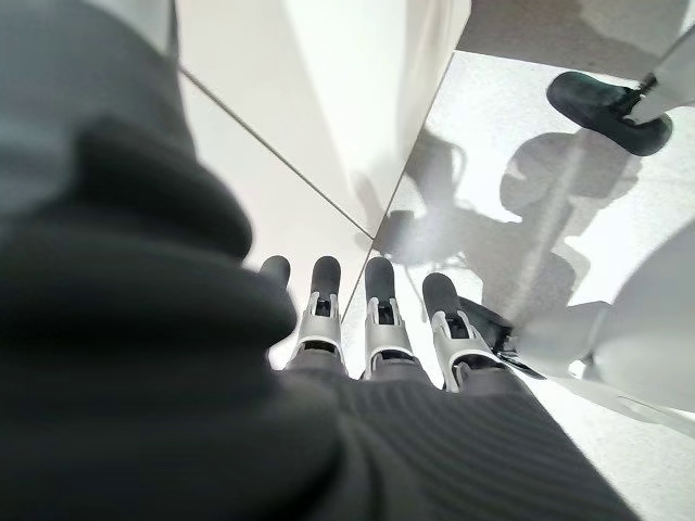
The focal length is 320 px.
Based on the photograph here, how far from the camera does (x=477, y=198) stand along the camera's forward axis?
0.48 meters

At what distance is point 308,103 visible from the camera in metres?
0.22

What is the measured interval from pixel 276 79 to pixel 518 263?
16.84 inches

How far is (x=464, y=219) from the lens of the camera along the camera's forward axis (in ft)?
1.58

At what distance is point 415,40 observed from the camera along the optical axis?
13.49 inches

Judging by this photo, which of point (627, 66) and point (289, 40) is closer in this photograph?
point (289, 40)

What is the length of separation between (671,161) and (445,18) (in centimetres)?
36.7

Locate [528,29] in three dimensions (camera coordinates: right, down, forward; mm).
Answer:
(322, -367, 487)

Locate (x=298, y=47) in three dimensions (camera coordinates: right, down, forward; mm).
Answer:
(-13, -130, 189)

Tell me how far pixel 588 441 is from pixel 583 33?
0.59m

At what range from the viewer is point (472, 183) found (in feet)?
1.59

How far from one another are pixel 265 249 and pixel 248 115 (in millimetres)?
92

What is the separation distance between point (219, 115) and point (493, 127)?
1.550ft

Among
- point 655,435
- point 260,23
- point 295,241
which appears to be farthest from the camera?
point 655,435

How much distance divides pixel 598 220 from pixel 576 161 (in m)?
0.09

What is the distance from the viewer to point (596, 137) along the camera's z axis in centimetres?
45.1

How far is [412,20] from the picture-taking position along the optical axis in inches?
12.45

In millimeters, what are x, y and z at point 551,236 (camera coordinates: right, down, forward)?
(327, -43, 453)

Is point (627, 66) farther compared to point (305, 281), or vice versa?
point (627, 66)

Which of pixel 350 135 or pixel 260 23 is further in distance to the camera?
pixel 350 135

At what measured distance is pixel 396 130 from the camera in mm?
392

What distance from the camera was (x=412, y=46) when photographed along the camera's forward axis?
1.110 ft

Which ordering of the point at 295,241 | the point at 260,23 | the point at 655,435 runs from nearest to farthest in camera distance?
the point at 260,23 < the point at 295,241 < the point at 655,435
